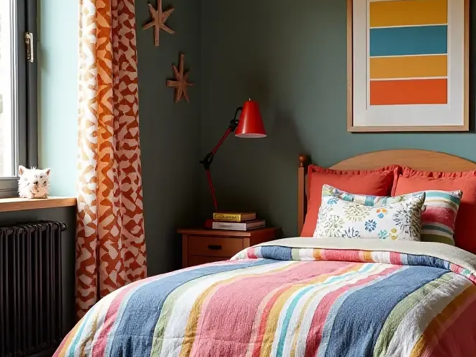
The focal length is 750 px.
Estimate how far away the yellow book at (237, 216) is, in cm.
429.7
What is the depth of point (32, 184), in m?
3.43
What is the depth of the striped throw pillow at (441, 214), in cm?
369.3
